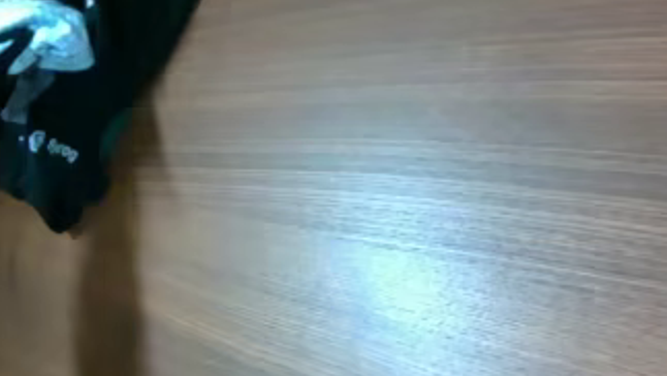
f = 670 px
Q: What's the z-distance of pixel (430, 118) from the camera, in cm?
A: 44.5cm.
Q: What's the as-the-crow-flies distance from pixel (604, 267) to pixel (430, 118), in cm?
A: 14.5cm.
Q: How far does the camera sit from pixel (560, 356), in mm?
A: 352mm.
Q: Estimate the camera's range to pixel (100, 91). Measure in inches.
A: 24.9in.
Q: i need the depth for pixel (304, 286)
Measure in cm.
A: 46.0cm.
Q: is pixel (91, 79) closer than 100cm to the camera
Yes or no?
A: Yes.
